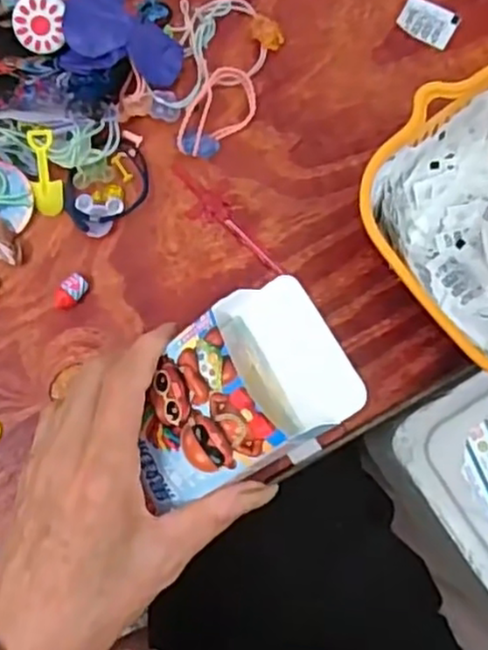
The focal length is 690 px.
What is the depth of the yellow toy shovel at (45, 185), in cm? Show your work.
Edges: (36, 128), (53, 216)
Physical span ≈ 5.1 cm
Span in pixels = √((53 - 36)² + (216 - 128)²) = 90 px
Depth = focal length × physical span / span in pixels = 690 × 5.1 / 90 = 39.1 cm
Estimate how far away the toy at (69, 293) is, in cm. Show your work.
Edges: (85, 277), (55, 307)
Physical span ≈ 2.4 cm
Span in pixels = √((85 - 55)² + (307 - 277)²) = 42 px
Depth = focal length × physical span / span in pixels = 690 × 2.4 / 42 = 39.4 cm
